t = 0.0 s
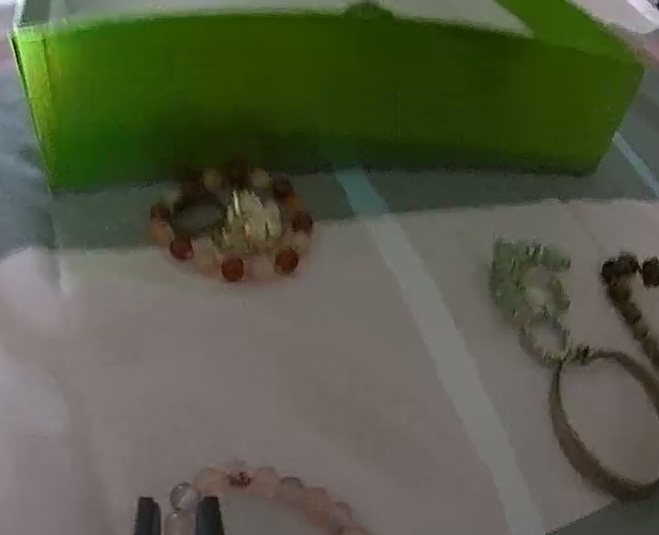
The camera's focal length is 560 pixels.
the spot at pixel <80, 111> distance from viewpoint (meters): 0.178
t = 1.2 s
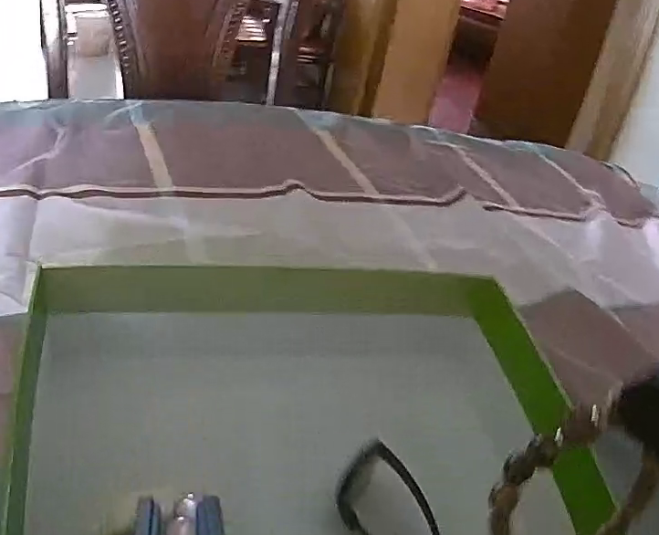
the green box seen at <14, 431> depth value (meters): 0.180
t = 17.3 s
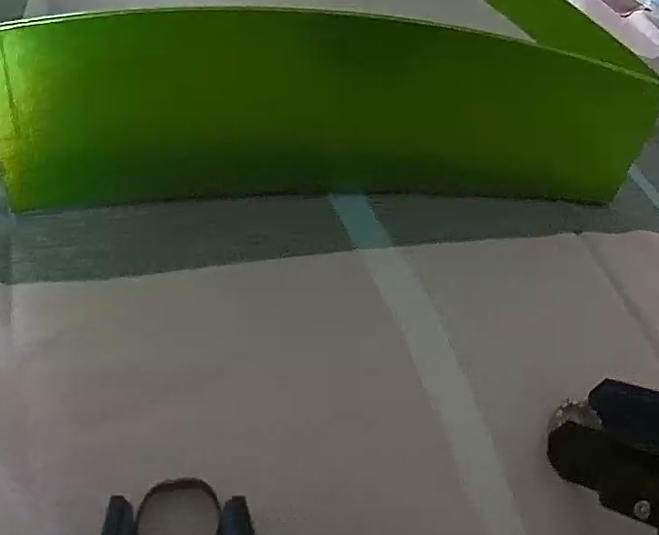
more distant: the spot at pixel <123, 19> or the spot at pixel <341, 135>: spot at pixel <341, 135>
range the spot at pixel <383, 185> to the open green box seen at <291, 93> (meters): 0.059
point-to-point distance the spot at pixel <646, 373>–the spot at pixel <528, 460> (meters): 0.079
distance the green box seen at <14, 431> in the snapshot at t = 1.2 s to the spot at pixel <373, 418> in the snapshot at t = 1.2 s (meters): 0.206
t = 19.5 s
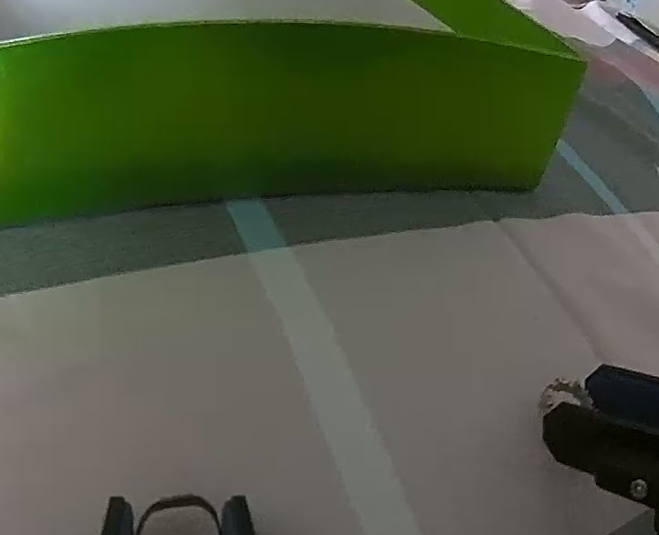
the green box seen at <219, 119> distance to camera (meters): 0.186
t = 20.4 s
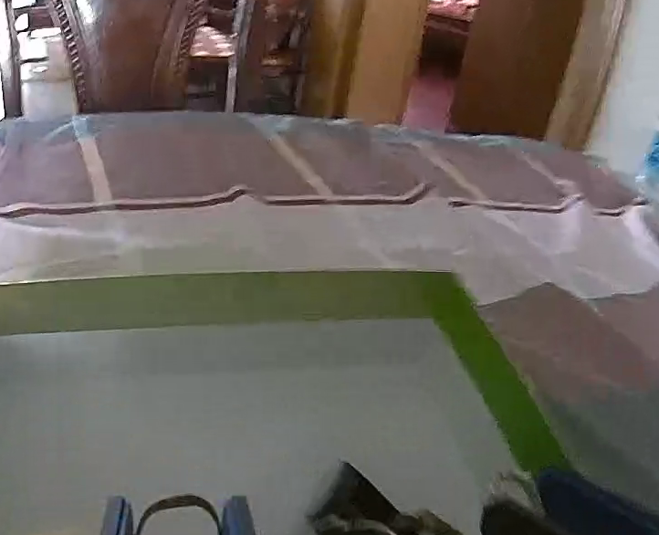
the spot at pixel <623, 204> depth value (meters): 0.726
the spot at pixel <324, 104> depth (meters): 2.381
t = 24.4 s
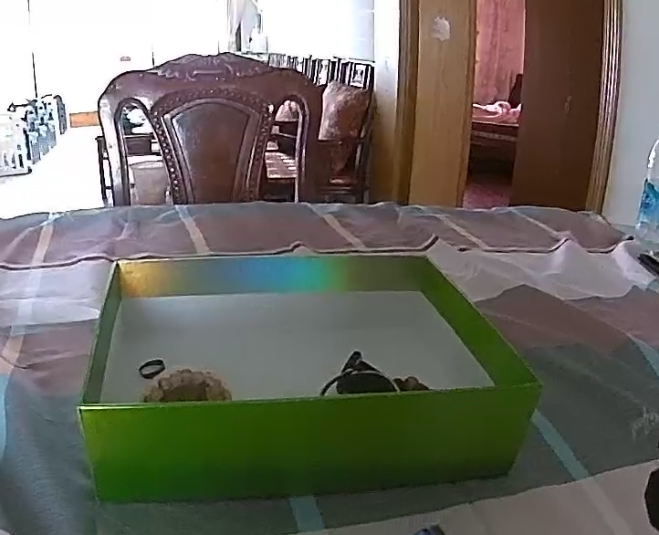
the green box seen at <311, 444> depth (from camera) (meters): 0.302
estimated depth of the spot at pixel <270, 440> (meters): 0.294
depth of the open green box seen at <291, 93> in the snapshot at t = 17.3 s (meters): 0.175
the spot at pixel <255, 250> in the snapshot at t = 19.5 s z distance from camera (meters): 0.197
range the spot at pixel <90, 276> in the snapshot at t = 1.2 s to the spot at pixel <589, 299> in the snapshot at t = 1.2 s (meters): 0.430
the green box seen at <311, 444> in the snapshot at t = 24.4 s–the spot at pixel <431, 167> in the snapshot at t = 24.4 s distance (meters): 2.279
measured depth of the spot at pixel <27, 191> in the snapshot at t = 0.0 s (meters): 0.199
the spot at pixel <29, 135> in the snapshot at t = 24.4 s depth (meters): 4.370
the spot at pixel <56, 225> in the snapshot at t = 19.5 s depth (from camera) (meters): 0.187
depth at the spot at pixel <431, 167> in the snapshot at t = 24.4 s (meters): 2.464
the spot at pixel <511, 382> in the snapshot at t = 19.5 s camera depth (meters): 0.179
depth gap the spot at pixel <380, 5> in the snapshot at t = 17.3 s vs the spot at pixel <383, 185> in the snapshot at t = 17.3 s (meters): 0.132
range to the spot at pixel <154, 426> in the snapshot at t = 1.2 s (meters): 0.280
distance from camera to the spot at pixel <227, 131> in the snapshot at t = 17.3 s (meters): 0.179
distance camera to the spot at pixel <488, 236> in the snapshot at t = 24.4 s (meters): 0.842
